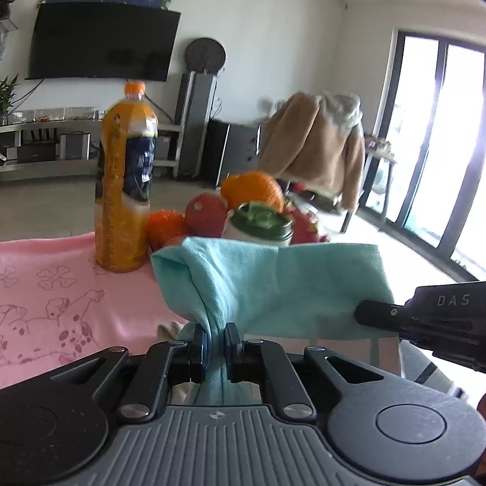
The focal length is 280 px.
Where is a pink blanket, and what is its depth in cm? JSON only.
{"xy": [6, 313], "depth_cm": 30.3}
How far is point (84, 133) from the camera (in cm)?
177.9
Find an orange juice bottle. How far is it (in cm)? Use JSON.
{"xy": [129, 127], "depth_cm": 32.7}
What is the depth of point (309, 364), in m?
0.087
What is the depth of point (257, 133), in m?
2.166
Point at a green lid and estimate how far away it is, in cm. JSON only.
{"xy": [258, 220], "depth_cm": 35.4}
